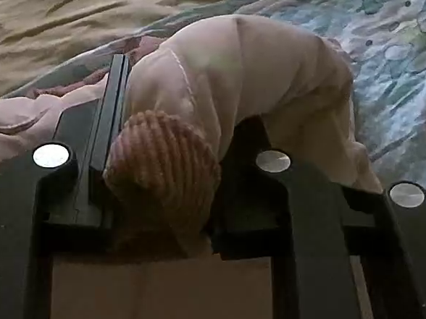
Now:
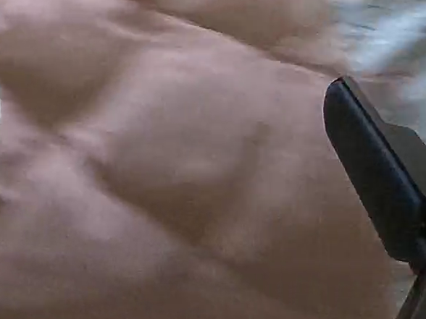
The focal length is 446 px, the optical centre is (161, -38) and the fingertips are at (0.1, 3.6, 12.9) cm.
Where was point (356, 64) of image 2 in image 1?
[415, 107]
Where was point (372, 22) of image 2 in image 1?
[424, 66]
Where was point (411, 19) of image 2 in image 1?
out of view
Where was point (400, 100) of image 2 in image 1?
out of view
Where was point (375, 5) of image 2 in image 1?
[425, 48]
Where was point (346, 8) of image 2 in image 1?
[401, 60]
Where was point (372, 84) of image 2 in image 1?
out of view
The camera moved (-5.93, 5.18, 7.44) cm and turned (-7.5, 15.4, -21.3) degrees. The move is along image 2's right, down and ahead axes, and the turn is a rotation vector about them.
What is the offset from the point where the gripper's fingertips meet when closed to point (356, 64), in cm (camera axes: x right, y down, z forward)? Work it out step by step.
In image 1: (415, 107)
Lens distortion: too large to triangulate
Depth ≈ 25.4 cm
Right of the camera ≈ 12.2 cm
Down from the camera ≈ 6.3 cm
Offset = (right, down, depth) - fingertips = (12.2, 6.3, 25.4) - (0.1, 3.6, 12.9) = (12.1, 2.7, 12.5) cm
Is that point where the fingertips would close? no
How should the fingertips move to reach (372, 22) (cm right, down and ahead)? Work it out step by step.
In image 1: (424, 66)
Lens distortion: too large to triangulate
Depth ≈ 27.7 cm
Right of the camera ≈ 14.4 cm
Down from the camera ≈ 4.1 cm
Offset = (right, down, depth) - fingertips = (14.4, 4.1, 27.7) - (0.1, 3.6, 12.9) = (14.3, 0.5, 14.8) cm
Is that point where the fingertips would close? no
